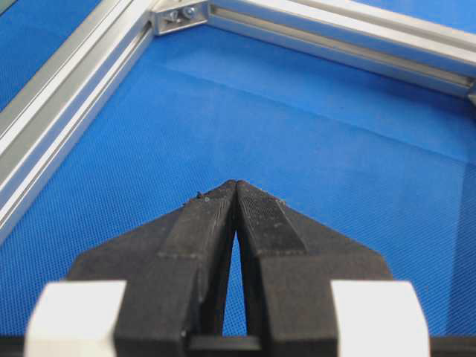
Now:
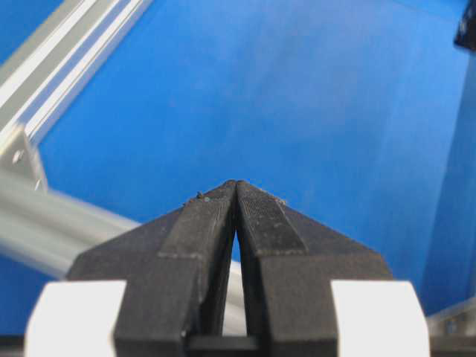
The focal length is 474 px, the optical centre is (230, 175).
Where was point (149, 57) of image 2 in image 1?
[67, 226]
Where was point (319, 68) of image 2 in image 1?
hidden
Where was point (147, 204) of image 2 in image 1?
out of view
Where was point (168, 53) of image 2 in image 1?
[92, 220]
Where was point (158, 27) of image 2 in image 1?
[82, 179]
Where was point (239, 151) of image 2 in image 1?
out of view
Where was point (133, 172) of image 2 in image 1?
out of view
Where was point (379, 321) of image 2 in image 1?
on the gripper
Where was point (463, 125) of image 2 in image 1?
[474, 316]
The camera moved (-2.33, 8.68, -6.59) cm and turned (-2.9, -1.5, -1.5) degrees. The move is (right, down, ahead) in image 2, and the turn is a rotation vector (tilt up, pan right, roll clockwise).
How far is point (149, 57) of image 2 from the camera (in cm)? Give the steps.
In image 1: (67, 226)
Lens distortion: small
Without the rotation = (67, 226) rotated by (2.9, 1.5, 1.5) degrees = (80, 197)
Shift in y = 197 - 57 = 140 px
Pixels from centre = 197 - 175 = 22 px
Depth = (focal length * move down - pixels from centre * move ahead) / shift = (474 * 8.68 - 22 * (-6.59)) / 140 = (4114.32 - (-144.98)) / 140 = 4259.3 / 140 = 30.4 cm
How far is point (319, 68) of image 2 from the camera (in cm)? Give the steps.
In image 1: hidden, so can't triangulate
Depth ~ 30.3 cm
